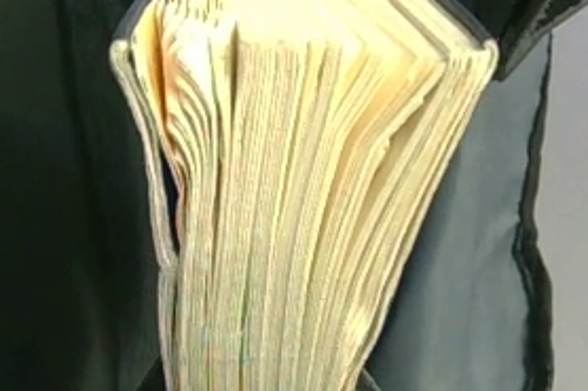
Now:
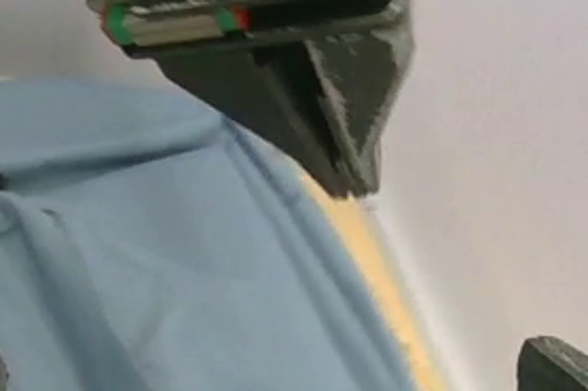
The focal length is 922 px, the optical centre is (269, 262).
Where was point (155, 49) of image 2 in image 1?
moved
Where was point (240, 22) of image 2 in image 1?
moved
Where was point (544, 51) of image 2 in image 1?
out of view
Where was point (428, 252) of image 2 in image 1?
hidden
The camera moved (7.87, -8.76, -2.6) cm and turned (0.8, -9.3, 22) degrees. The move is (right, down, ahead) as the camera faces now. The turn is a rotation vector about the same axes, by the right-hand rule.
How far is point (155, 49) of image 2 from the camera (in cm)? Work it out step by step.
In image 1: it moved, so can't triangulate
Depth ~ 19.0 cm
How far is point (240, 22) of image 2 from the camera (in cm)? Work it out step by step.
In image 1: it moved, so can't triangulate
Depth ~ 18.0 cm
